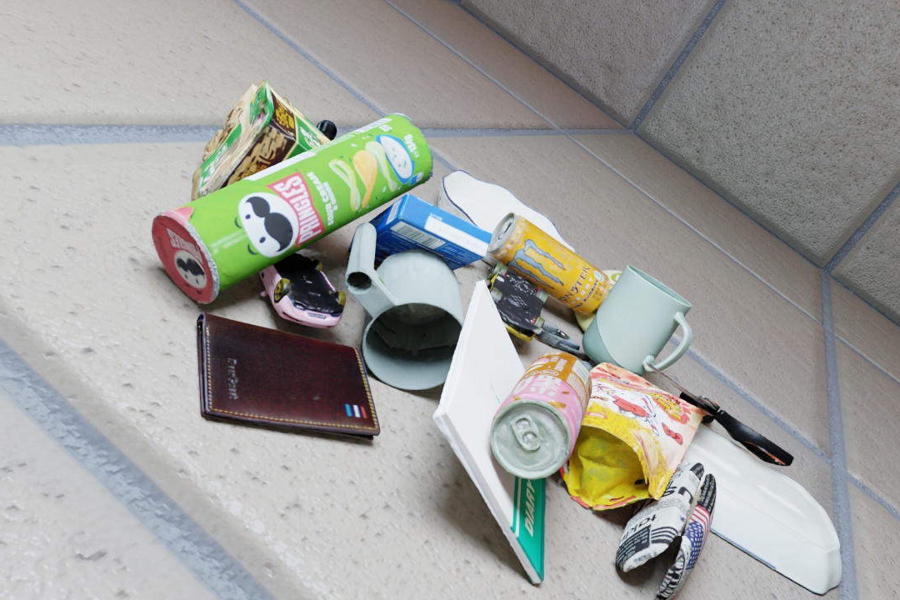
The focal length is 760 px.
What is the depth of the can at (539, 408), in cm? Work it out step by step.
Opposite edges: (562, 353), (520, 478)
Actual span ≈ 9.8 cm
Apparent span = √((562 - 520)² + (478 - 353)²) = 132 px
Depth = focal length · actual span / apparent span = 760 · 9.8 / 132 = 56.4 cm
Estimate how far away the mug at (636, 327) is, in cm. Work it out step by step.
Opposite edges: (651, 276), (597, 363)
Actual span ≈ 11.3 cm
Apparent span = √((651 - 597)² + (363 - 276)²) = 102 px
Depth = focal length · actual span / apparent span = 760 · 11.3 / 102 = 84.2 cm
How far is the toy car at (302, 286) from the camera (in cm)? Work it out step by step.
Opposite edges: (279, 261), (331, 328)
Actual span ≈ 6.9 cm
Apparent span = √((331 - 279)² + (328 - 261)²) = 85 px
Depth = focal length · actual span / apparent span = 760 · 6.9 / 85 = 61.7 cm
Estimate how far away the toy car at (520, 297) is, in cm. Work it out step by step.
Opposite edges: (487, 283), (543, 323)
Actual span ≈ 7.5 cm
Apparent span = √((543 - 487)² + (323 - 283)²) = 69 px
Depth = focal length · actual span / apparent span = 760 · 7.5 / 69 = 82.6 cm
